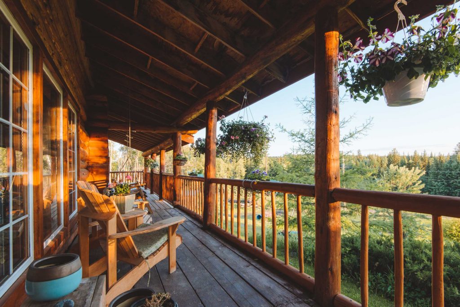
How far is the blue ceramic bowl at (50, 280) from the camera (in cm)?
85.3
